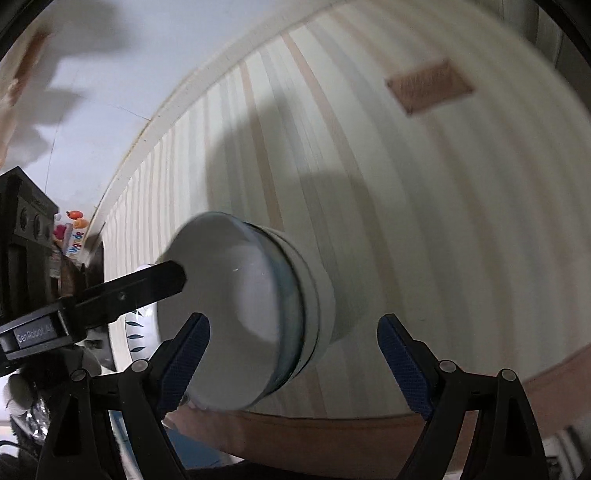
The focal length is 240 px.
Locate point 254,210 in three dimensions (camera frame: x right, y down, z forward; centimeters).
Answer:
(-4.0, -2.9, 23.6)

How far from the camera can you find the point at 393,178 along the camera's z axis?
6.60 inches

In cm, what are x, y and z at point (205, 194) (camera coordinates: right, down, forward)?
(-11.3, -5.7, 28.5)

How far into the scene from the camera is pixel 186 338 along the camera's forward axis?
3.28 inches

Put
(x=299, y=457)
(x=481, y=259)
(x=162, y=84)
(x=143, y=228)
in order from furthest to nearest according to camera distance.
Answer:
(x=143, y=228) > (x=162, y=84) > (x=299, y=457) > (x=481, y=259)

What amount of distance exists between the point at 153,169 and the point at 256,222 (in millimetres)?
312

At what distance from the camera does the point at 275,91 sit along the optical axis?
0.24m

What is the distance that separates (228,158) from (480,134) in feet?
0.85

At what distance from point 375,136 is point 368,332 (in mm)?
155

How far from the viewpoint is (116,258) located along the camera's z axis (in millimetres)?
478

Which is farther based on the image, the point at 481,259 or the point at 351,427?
the point at 351,427

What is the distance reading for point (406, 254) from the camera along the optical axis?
15.8cm

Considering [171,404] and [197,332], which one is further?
[197,332]

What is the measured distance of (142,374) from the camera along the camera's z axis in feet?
0.19

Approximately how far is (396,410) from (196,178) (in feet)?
1.12

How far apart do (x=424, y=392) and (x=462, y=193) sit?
138 millimetres

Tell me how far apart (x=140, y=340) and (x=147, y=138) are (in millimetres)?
368

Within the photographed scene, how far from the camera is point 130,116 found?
1.062 ft

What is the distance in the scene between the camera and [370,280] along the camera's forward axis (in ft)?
0.56

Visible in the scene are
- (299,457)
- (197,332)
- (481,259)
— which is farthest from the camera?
(299,457)

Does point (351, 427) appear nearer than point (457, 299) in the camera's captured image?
No

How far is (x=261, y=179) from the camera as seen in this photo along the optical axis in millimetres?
236

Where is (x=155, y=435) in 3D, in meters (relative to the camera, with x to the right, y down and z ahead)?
(-0.035, 0.047, 0.037)
